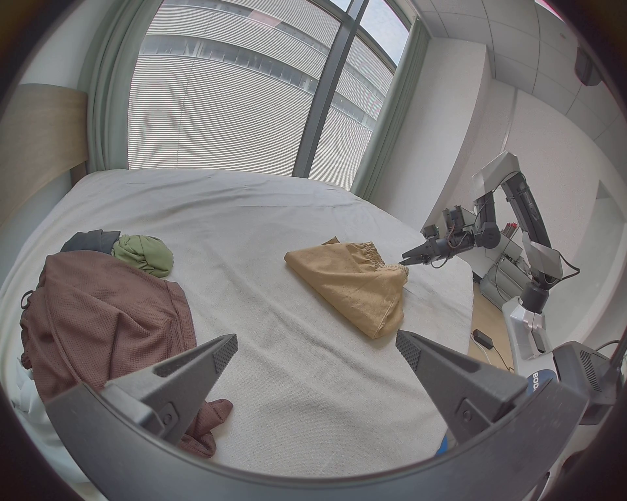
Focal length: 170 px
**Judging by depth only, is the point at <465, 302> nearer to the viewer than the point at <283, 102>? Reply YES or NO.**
YES.

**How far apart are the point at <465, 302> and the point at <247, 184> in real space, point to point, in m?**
1.104

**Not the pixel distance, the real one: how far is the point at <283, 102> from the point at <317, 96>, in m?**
0.334

